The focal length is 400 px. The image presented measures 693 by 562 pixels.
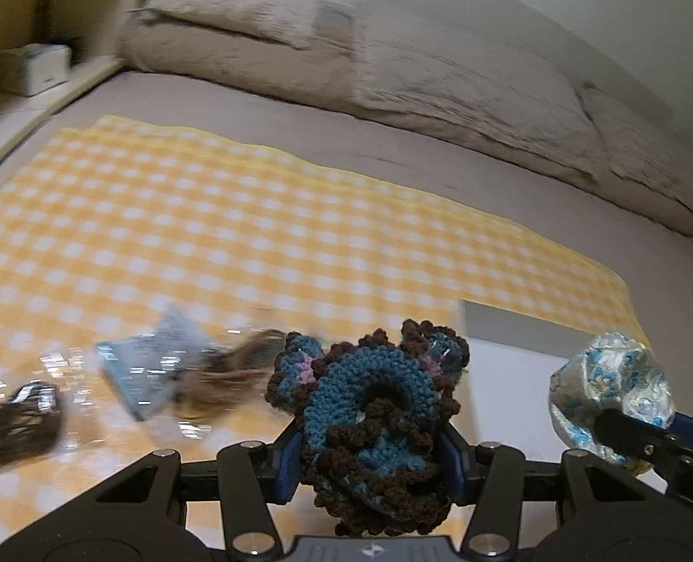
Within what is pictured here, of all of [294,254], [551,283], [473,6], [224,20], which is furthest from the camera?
[473,6]

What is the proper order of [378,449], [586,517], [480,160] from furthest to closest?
[480,160], [378,449], [586,517]

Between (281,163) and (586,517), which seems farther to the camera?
(281,163)

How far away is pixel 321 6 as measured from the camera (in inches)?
34.97

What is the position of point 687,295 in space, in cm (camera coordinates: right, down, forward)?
(83.8, 0.3, 71.9)

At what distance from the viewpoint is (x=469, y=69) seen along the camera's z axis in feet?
2.714

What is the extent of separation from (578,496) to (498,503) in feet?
0.062

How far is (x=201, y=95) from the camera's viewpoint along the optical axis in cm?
67.0

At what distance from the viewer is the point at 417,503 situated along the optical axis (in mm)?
108

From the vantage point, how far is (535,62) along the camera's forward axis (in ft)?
3.087

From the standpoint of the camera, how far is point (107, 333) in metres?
0.288

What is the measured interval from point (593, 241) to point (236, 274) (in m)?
0.712

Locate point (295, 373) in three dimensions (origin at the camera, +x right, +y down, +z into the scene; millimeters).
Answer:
(-19, 34, 144)

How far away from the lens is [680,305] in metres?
0.673

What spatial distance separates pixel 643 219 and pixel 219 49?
3.981ft

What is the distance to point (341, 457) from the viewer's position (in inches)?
4.42

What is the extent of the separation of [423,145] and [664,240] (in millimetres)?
807

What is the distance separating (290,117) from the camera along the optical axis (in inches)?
27.69

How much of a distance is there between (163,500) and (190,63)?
0.848 meters

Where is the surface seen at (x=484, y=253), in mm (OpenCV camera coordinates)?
(196, -43, 546)

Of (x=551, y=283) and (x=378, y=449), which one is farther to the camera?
(x=551, y=283)

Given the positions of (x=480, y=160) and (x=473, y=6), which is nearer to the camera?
(x=480, y=160)

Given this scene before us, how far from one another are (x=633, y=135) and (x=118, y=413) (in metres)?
1.368
